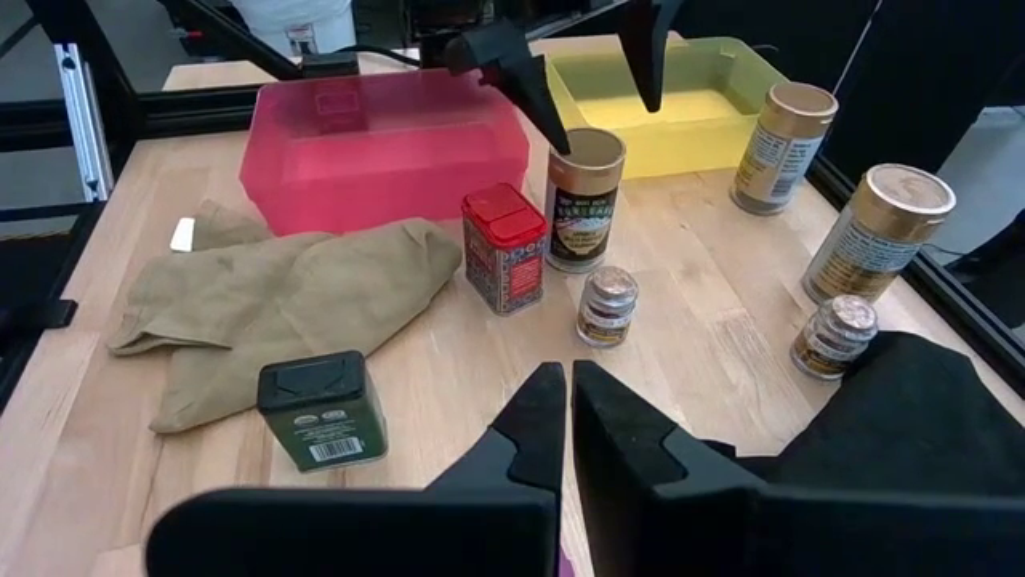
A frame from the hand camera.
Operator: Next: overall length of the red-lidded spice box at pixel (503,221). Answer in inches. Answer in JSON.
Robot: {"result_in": 4.0}
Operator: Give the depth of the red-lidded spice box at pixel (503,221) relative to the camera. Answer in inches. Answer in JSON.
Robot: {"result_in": 15.0}
